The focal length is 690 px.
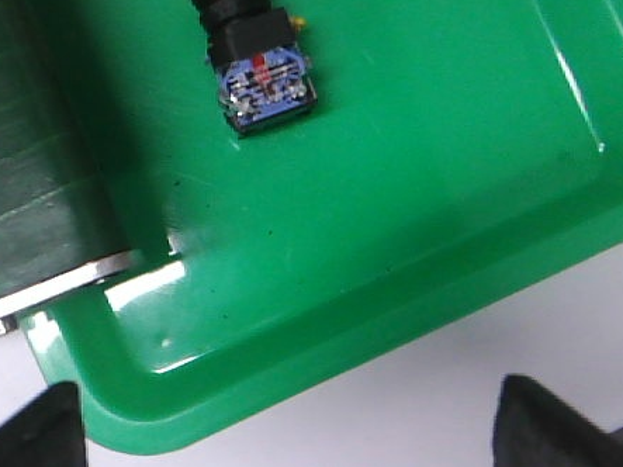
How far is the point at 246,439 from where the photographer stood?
0.276 m

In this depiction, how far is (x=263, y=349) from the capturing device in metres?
0.265

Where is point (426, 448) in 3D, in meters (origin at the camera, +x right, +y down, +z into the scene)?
(0.047, 0.088, 0.284)

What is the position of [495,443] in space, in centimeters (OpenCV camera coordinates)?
(3.1, 3.5, 11.6)

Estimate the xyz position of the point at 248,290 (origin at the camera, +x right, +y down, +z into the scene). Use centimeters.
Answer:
(-2.6, 2.3, 28.0)

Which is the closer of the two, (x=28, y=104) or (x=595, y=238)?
(x=28, y=104)

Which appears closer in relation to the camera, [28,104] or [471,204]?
[28,104]

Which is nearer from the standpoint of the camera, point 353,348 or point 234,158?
point 353,348

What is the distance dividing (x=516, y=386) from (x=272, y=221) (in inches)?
7.17

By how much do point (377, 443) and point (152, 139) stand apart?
0.503 ft

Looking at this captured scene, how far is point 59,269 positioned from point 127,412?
67 mm

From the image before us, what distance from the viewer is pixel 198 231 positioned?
0.279 m

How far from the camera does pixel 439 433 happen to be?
28.5 centimetres

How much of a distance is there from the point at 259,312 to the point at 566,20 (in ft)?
0.566

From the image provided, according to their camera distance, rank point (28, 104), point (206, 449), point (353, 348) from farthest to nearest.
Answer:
1. point (206, 449)
2. point (353, 348)
3. point (28, 104)

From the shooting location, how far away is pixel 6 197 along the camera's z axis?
0.692 ft

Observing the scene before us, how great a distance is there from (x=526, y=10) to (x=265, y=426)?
20.4 cm

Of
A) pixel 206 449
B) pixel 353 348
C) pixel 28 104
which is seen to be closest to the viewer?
pixel 28 104

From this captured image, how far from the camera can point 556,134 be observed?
29.5 cm

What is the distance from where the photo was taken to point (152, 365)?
10.82 inches

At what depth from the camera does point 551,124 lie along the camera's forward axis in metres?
0.295

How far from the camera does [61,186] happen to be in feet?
0.702

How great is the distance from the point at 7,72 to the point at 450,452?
0.217 metres
